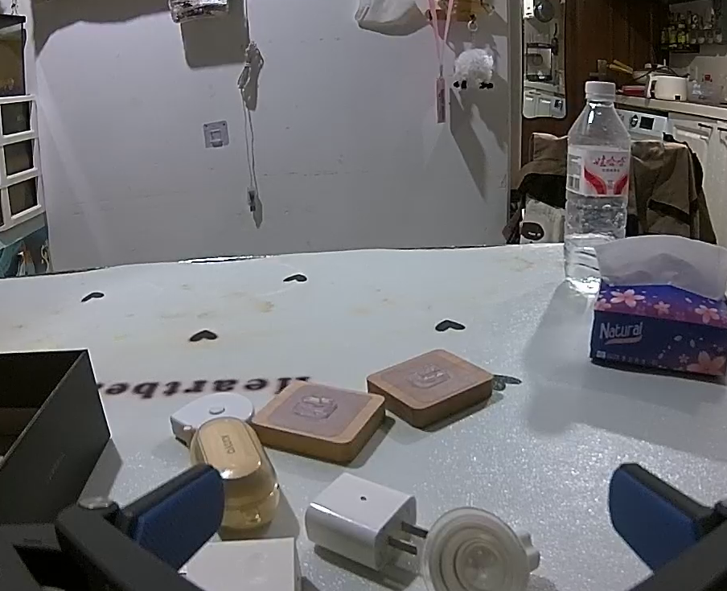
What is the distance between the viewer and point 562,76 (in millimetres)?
3201

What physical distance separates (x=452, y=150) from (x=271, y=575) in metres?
1.198

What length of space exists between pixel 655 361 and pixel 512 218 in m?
0.965

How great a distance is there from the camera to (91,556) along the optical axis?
0.070 meters

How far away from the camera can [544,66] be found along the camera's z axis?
3.202 meters

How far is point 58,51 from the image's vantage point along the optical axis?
1234 mm

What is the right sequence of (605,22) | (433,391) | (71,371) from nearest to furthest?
(71,371), (433,391), (605,22)

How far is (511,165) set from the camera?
1.345 metres

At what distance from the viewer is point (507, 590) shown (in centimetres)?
23.0

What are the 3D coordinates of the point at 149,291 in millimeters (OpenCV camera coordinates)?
(-265, -7, 708)

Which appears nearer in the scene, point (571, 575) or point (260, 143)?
point (571, 575)

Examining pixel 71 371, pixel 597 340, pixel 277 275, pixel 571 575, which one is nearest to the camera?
pixel 571 575

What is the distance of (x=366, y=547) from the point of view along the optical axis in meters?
0.272

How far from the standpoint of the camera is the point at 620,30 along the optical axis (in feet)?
10.082

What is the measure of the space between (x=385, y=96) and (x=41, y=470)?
115.2 cm

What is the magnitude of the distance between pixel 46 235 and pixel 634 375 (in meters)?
1.402

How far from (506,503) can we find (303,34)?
1175mm

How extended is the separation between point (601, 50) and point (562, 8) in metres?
0.337

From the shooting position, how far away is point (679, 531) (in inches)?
3.42

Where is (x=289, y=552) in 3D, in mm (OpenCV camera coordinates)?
(-36, 117, 257)

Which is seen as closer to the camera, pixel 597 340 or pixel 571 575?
pixel 571 575

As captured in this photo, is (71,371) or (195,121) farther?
(195,121)

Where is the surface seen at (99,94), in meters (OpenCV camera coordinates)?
(-0.638, -0.480, 1.280)
